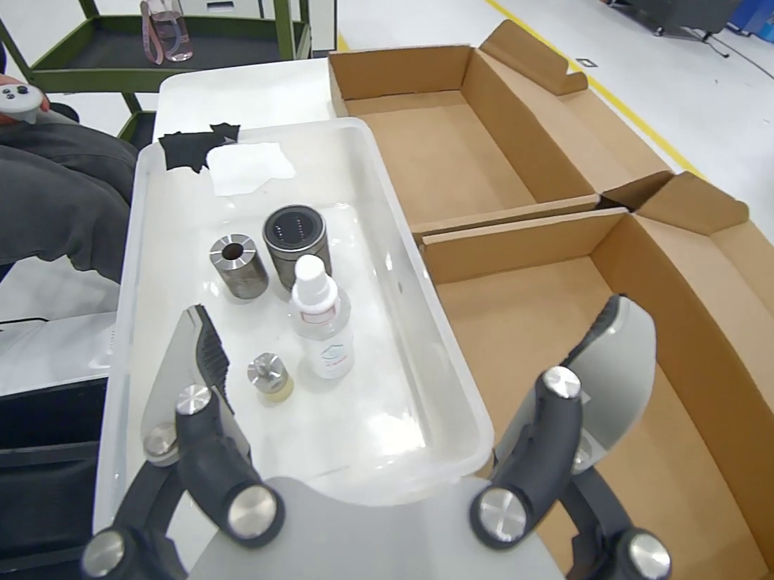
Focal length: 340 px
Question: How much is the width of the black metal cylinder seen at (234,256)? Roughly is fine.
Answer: 34 millimetres.

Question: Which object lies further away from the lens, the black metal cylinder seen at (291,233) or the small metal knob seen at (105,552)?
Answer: The black metal cylinder.

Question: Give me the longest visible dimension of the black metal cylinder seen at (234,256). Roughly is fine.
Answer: 60 millimetres.

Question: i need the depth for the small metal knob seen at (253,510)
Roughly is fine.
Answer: 56 millimetres.

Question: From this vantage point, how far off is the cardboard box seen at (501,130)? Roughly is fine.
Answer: 450 millimetres.

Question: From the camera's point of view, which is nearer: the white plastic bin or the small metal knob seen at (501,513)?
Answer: The small metal knob.

